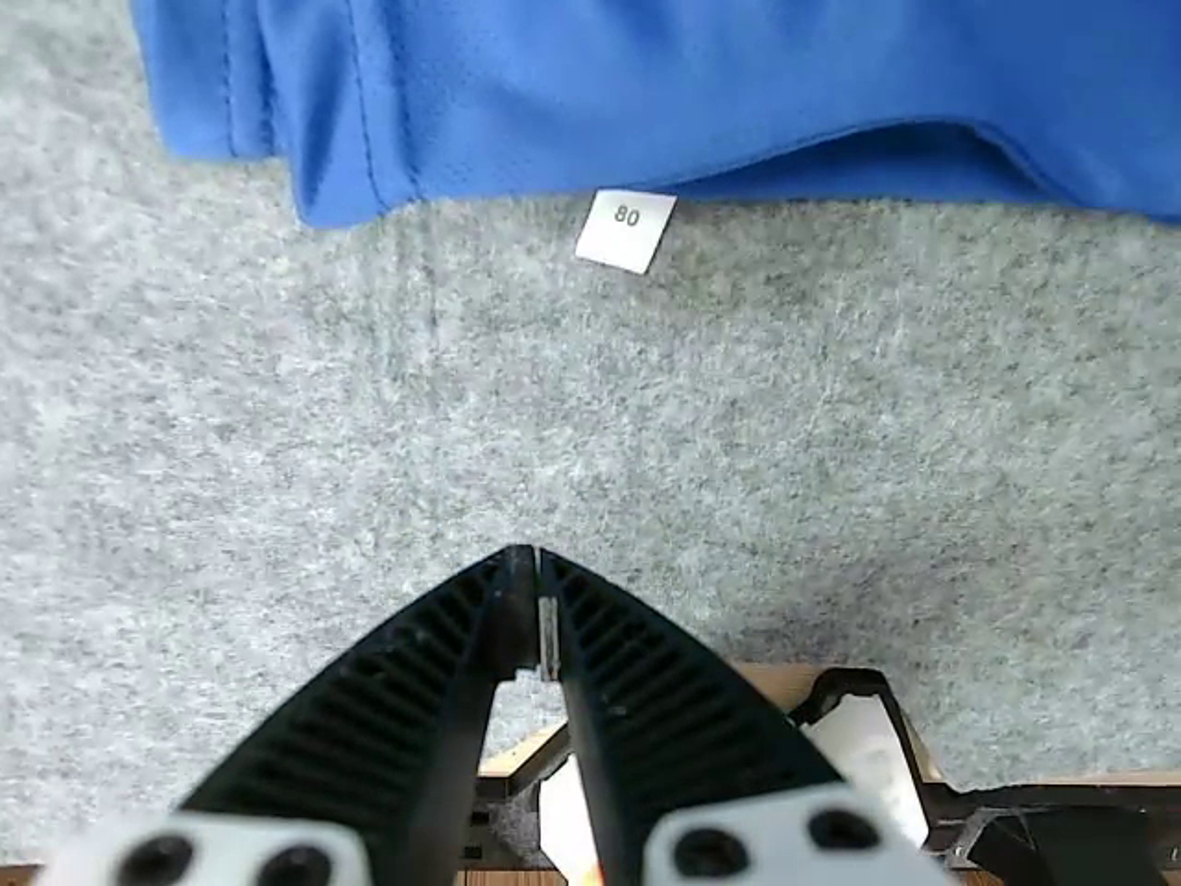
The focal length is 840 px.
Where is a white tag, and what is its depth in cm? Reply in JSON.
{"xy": [626, 231], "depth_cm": 15.5}
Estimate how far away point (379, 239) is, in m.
0.153
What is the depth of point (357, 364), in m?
0.166
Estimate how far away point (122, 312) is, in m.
0.158
